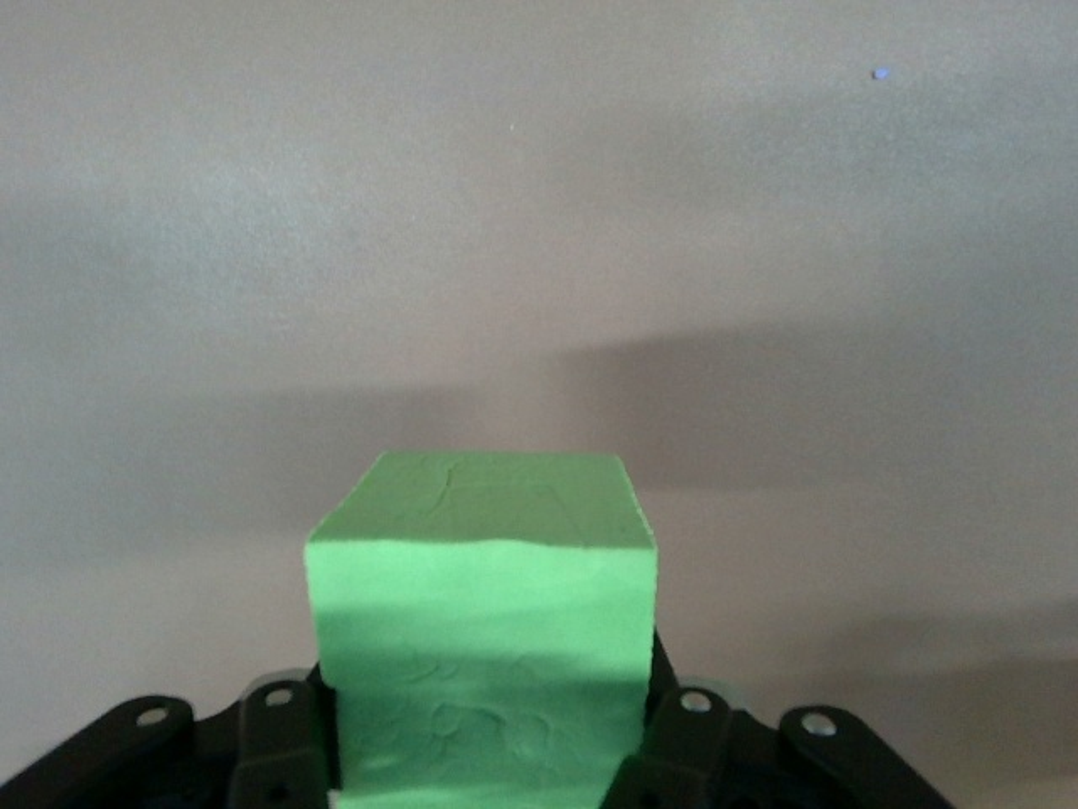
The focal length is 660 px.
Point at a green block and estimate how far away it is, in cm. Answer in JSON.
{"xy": [480, 582], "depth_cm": 10.8}
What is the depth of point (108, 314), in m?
0.262
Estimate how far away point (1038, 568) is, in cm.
29.3
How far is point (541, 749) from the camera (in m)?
0.117
